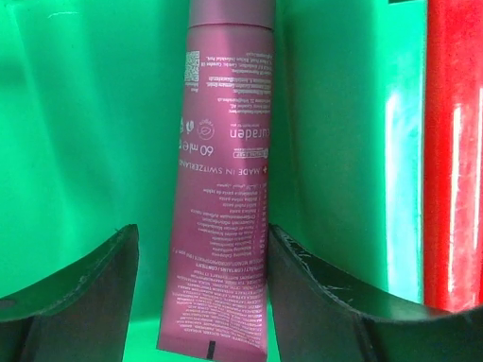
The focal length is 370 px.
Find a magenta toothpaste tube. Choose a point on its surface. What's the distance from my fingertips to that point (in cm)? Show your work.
Where the fingertips would meet: at (199, 225), depth ≈ 14.9 cm
Magenta toothpaste tube: at (214, 308), depth ≈ 12.0 cm
Ahead = object depth − fingertip depth = 12.0 − 14.9 = -2.9 cm
Right of the fingertips ≈ 0.5 cm
Down from the fingertips ≈ 2.4 cm
Total distance = √(ahead² + right² + down²) = √((-2.9)² + 0.5² + 2.4²) = 3.8 cm
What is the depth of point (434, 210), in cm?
8.3
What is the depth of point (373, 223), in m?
0.089
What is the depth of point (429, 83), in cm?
7.7
